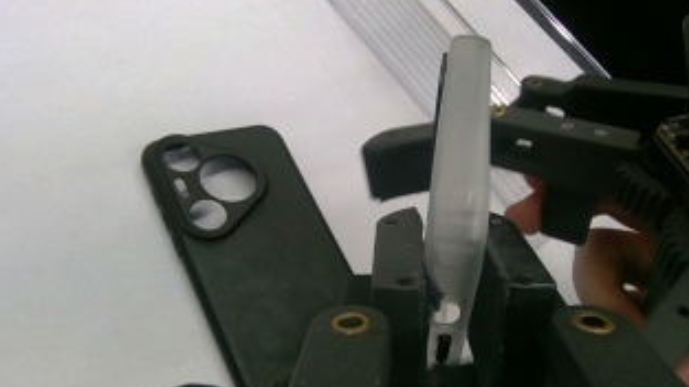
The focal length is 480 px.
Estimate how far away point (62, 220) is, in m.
0.22
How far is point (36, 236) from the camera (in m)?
0.21
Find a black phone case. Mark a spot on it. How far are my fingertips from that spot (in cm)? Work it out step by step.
Where the fingertips would meet: at (432, 276), depth ≈ 11.4 cm
Black phone case: at (267, 267), depth ≈ 23.6 cm
Ahead = object depth − fingertip depth = 23.6 − 11.4 = 12.2 cm
Right of the fingertips ≈ -7.1 cm
Down from the fingertips ≈ 0.4 cm
Total distance = √(ahead² + right² + down²) = √(12.2² + (-7.1)² + 0.4²) = 14.1 cm
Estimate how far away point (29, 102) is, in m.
0.24
